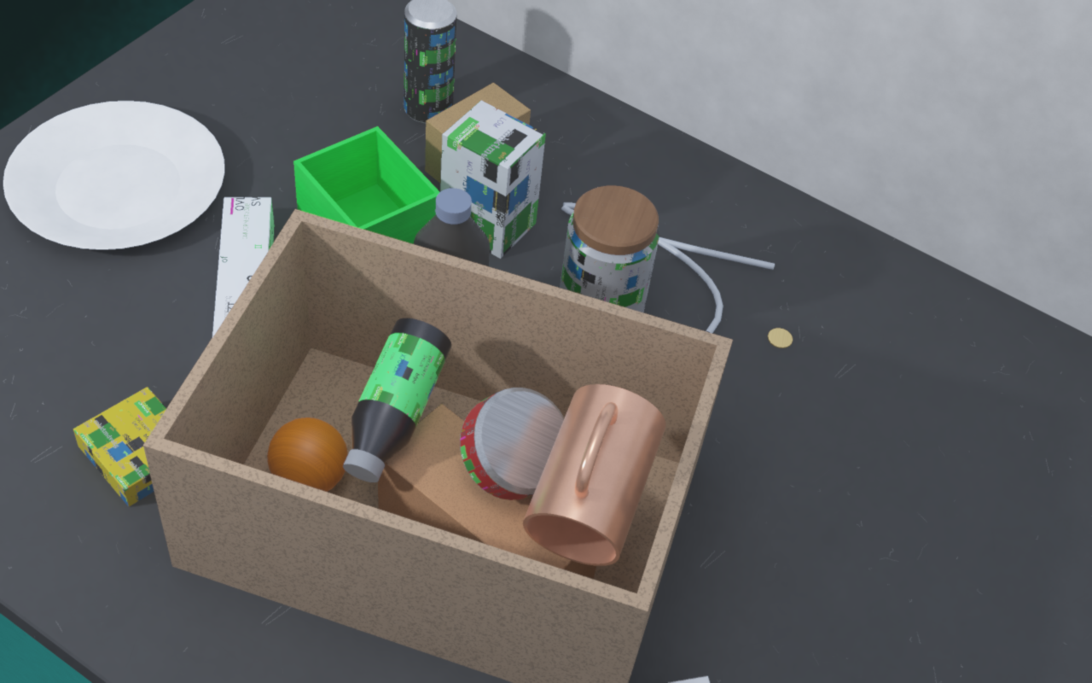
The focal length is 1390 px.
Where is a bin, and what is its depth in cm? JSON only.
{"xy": [366, 187], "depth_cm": 142.0}
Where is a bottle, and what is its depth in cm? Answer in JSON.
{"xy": [395, 396], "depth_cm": 109.3}
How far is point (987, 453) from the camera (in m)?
1.273
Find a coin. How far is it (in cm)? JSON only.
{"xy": [780, 338], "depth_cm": 133.9}
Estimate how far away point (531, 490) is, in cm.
106.9
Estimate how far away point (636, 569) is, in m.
1.161
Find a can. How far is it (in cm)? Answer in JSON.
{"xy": [509, 441], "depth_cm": 107.0}
